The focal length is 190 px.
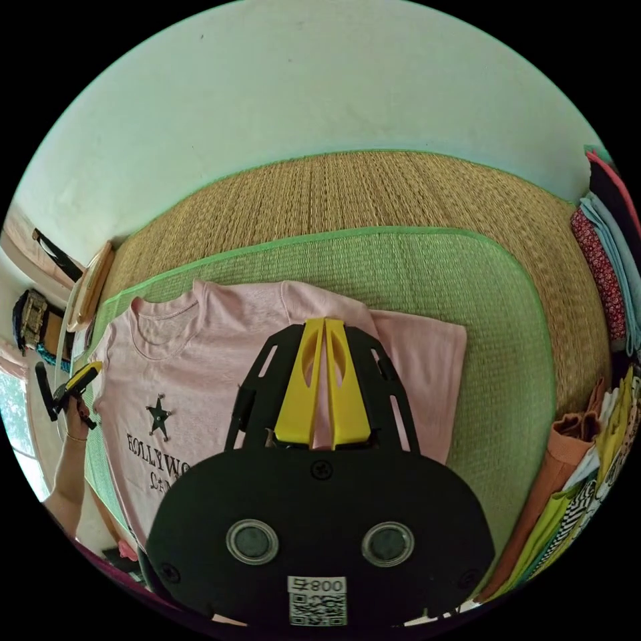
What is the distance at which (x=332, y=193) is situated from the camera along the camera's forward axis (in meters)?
0.294

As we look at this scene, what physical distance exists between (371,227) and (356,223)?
2.5cm

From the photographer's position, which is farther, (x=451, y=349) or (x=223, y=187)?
(x=223, y=187)

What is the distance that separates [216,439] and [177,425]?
0.084 metres

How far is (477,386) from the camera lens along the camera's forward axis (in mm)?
169

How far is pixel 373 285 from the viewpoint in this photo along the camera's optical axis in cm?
22.6

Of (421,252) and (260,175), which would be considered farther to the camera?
(260,175)

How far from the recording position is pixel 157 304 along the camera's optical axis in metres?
0.294

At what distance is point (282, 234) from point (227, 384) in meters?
0.241

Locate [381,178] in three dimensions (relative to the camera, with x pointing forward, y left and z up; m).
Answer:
(0.293, -0.116, 0.292)

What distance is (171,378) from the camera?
239 millimetres

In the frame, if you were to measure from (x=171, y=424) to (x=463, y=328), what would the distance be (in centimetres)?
44.2

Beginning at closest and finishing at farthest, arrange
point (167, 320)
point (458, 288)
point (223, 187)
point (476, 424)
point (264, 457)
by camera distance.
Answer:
1. point (264, 457)
2. point (476, 424)
3. point (458, 288)
4. point (167, 320)
5. point (223, 187)

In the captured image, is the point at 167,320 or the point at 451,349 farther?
the point at 167,320

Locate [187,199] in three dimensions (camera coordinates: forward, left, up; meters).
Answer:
(0.395, 0.402, 0.378)

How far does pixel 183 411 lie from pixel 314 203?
1.317ft

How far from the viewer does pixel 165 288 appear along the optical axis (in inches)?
11.90

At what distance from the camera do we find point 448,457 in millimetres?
153

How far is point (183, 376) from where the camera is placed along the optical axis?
0.235 meters

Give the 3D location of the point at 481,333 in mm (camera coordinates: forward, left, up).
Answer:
(185, -197, -9)

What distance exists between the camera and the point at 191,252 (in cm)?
31.8

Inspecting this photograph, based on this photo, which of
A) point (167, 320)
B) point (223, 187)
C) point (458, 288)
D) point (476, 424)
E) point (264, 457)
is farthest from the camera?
point (223, 187)

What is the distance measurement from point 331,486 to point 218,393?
0.748ft
